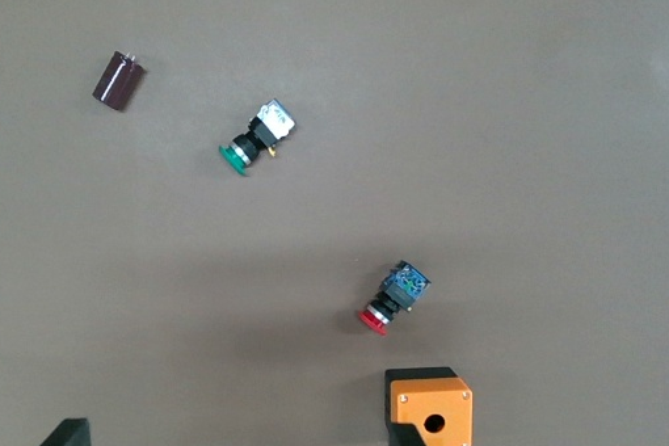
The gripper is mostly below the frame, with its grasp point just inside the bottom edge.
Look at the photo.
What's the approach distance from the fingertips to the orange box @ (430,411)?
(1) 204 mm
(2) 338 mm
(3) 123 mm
2
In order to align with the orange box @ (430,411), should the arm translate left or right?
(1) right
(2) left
1
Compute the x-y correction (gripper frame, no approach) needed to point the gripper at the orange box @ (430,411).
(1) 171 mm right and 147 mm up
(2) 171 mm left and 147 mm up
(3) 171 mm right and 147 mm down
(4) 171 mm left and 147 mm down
3
